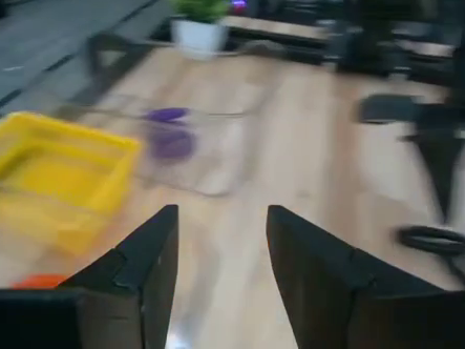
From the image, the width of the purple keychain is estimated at 5 cm.
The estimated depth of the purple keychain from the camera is 42 cm.
